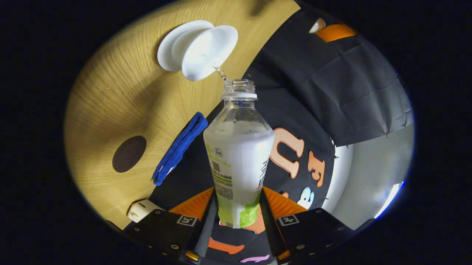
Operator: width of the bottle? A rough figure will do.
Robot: 52 mm
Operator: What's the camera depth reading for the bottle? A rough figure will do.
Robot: 82 mm
